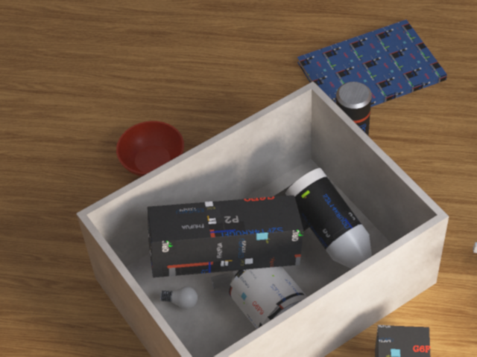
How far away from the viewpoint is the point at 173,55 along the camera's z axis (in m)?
1.851

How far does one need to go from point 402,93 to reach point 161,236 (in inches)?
21.83

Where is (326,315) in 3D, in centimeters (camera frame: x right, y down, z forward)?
(11.5, 18.0, 140.0)

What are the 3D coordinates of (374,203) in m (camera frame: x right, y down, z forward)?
(0.200, 0.037, 1.574)

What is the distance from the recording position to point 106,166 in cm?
171.1

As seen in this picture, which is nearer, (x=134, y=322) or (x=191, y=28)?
(x=134, y=322)

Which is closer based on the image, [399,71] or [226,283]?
[226,283]

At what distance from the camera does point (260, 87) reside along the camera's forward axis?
1.797m

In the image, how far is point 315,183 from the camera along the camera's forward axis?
4.930 feet

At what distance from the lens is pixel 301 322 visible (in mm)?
1368

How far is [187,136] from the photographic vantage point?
5.712 ft

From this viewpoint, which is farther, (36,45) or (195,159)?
(36,45)

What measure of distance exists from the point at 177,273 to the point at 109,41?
22.75 inches

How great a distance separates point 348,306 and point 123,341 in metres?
0.331

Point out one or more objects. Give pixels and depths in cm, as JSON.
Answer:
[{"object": "bowl", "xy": [149, 146], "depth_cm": 172.7}, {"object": "box", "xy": [224, 236], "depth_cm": 142.4}]

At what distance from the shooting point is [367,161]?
1.525m

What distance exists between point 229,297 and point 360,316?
0.654 feet

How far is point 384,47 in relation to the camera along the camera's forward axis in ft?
5.970
